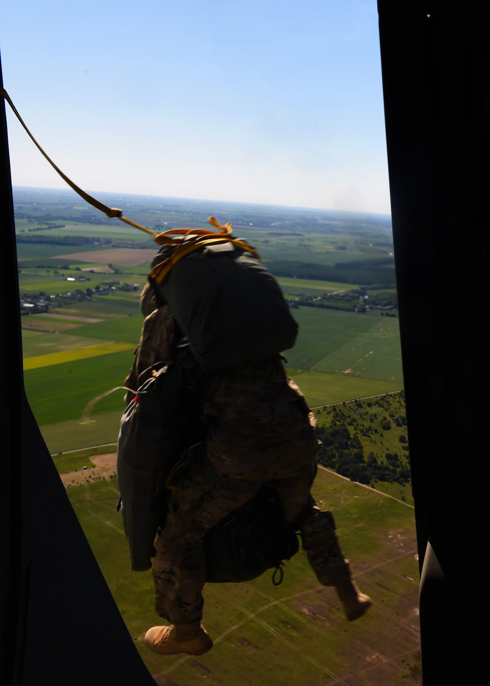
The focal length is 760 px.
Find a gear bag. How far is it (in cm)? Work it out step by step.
Pixel: (152, 454)
Edge pixels: (133, 569), (166, 363)
Apparent span = sqrt((166 - 133)^2 + (569 - 363)^2) = 209 px
Physical span: about 73.9 cm
Depth = focal length * physical span / apparent span = 760 * 73.9 / 209 = 268.7 cm
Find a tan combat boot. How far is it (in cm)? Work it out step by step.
Pixel: (179, 639)
Edge pixels: (145, 638), (212, 641)
Apparent span = sqrt((212 - 145)^2 + (641 - 638)^2) = 67 px
Physical span: about 26.1 cm
Depth = focal length * physical span / apparent span = 760 * 26.1 / 67 = 296.1 cm
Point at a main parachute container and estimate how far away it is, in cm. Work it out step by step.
Pixel: (227, 306)
Edge pixels: (160, 251), (283, 350)
Apparent span = sqrt((283 - 160)^2 + (350 - 251)^2) = 158 px
Physical span: about 53.2 cm
Depth = focal length * physical span / apparent span = 760 * 53.2 / 158 = 255.9 cm
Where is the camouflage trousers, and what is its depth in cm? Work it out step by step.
Pixel: (213, 501)
Edge pixels: (155, 604), (311, 417)
Apparent span = sqrt((311 - 155)^2 + (604 - 417)^2) = 244 px
Physical span: about 91.3 cm
Depth = focal length * physical span / apparent span = 760 * 91.3 / 244 = 284.4 cm
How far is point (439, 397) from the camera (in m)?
2.568
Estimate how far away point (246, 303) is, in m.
2.528
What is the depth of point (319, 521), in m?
2.992
